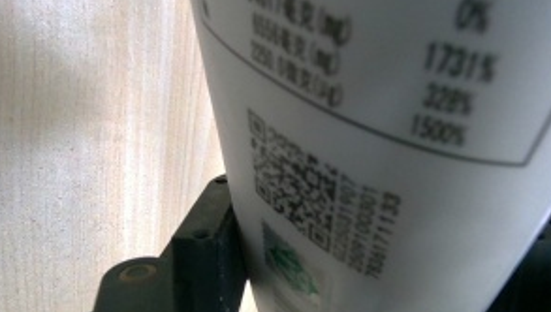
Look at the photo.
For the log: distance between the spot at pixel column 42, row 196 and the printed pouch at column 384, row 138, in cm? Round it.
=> It comes to 14 centimetres.
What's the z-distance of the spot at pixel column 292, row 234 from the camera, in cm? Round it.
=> Approximately 7 centimetres.
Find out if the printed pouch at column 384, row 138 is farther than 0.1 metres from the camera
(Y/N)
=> N
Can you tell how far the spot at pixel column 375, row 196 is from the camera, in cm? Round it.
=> Approximately 5 centimetres.
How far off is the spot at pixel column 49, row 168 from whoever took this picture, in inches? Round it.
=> Somewhere near 6 inches.
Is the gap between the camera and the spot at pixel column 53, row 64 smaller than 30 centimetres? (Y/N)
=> Y
